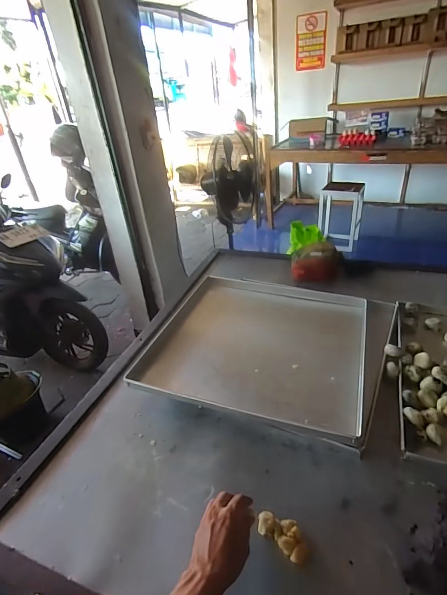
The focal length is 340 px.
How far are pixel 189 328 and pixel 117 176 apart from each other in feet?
3.154

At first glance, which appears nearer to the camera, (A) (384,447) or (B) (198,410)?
(A) (384,447)

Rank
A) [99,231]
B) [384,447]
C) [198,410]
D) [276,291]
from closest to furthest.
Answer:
[384,447]
[198,410]
[276,291]
[99,231]

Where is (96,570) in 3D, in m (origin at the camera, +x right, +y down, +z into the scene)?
(-0.189, 0.406, 0.511)

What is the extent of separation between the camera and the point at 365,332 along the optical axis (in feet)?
2.895

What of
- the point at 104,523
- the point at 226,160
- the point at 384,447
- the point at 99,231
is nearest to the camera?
the point at 104,523

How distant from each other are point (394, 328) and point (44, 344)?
1.855m

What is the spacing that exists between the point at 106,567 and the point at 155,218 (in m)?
1.477

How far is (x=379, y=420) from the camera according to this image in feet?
2.279

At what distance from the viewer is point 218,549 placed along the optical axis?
447 millimetres

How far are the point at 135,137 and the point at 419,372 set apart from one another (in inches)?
56.38

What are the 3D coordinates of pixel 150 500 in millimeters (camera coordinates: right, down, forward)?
(-127, 354, 600)

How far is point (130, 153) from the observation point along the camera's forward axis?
5.014 ft

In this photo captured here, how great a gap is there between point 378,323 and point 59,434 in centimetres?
79.7

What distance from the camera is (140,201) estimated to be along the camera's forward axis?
1653 mm

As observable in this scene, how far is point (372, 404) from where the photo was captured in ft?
2.350

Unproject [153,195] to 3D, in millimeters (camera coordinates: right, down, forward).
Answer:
(-344, -501, 1690)

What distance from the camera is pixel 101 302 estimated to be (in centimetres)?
256.3

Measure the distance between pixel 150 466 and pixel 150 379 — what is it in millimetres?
200

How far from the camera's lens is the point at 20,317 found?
1.848m

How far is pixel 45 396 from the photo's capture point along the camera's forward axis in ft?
6.471

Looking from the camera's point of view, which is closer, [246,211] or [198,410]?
[198,410]

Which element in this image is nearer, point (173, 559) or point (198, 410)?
point (173, 559)
